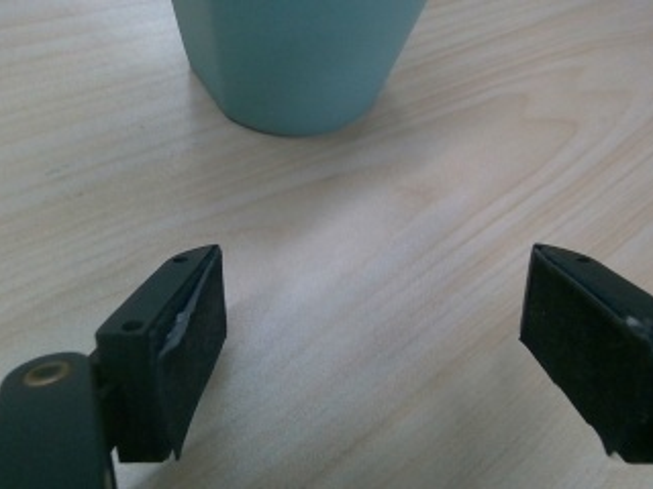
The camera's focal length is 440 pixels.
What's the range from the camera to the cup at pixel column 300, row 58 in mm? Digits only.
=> 120
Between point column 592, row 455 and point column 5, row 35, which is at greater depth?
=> point column 5, row 35
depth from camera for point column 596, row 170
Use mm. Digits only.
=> 171
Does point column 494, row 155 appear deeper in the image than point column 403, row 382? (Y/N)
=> Y.
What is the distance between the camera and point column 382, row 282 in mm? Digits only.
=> 133
